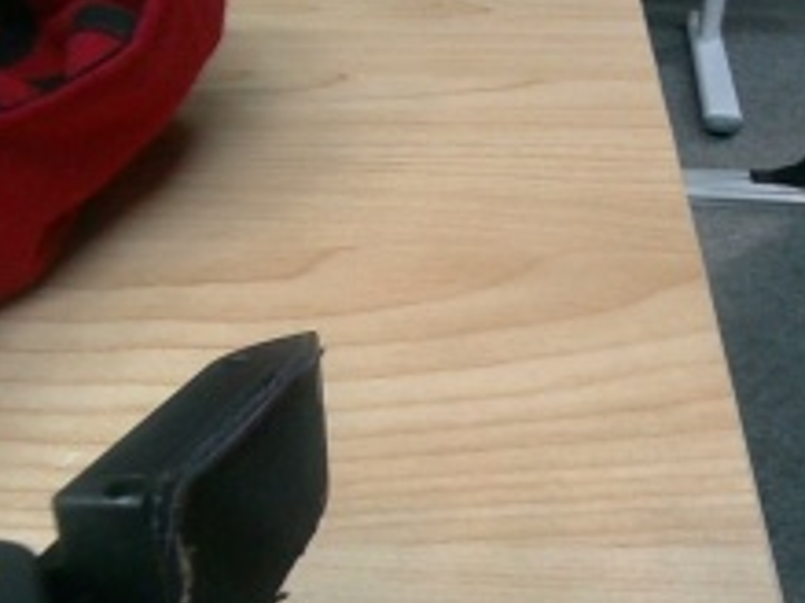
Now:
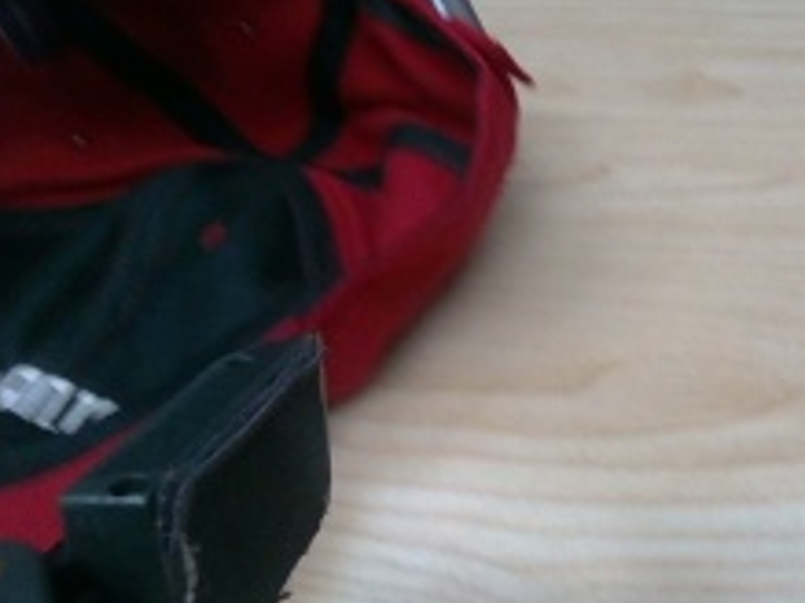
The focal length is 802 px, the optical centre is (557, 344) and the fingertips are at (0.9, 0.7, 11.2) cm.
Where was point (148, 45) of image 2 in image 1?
out of view
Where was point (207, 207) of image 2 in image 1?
out of view
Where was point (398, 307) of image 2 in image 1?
[66, 187]
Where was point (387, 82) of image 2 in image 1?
out of view
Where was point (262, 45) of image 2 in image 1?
out of view
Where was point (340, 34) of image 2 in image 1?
out of view
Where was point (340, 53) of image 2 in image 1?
out of view
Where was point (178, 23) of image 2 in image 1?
out of view
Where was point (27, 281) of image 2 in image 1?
out of view
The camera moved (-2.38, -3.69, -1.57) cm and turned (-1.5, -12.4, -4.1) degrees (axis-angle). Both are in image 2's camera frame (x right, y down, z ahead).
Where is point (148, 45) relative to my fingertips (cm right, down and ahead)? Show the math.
In image 1: out of view, so can't triangulate
Depth ≈ 27.9 cm
Right of the camera = (x - centre x) · depth / focal length = (148 - 557) · 27.9 / 802 = -14.2 cm
Down from the camera = (y - centre y) · depth / focal length = (45 - 344) · 27.9 / 802 = -10.4 cm
Offset = (right, down, depth) - fingertips = (-14.2, -10.4, 27.9) - (0.9, 0.7, 11.2) = (-15.1, -11.1, 16.7) cm
Between the fingers? no
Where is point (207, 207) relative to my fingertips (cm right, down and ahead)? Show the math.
In image 1: out of view, so can't triangulate
Depth ≈ 25.9 cm
Right of the camera = (x - centre x) · depth / focal length = (207 - 557) · 25.9 / 802 = -11.3 cm
Down from the camera = (y - centre y) · depth / focal length = (207 - 344) · 25.9 / 802 = -4.4 cm
Offset = (right, down, depth) - fingertips = (-11.3, -4.4, 25.9) - (0.9, 0.7, 11.2) = (-12.2, -5.1, 14.7) cm
Between the fingers? no
